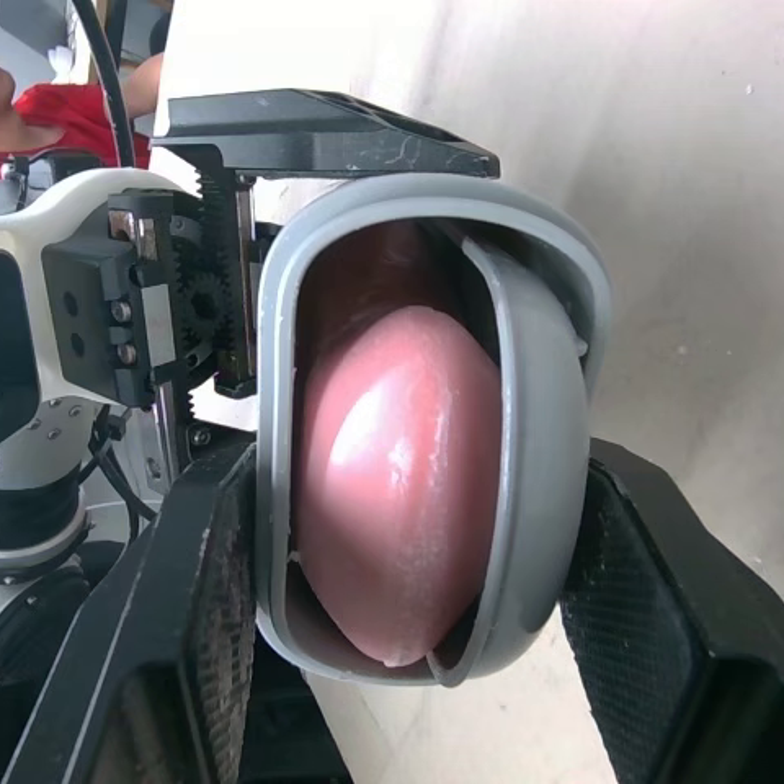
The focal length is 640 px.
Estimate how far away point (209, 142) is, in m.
0.128
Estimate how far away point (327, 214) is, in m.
0.067
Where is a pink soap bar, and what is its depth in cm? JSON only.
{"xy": [391, 474], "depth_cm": 7.1}
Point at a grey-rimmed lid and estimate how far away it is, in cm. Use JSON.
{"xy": [538, 345], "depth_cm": 6.4}
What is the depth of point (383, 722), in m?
0.252
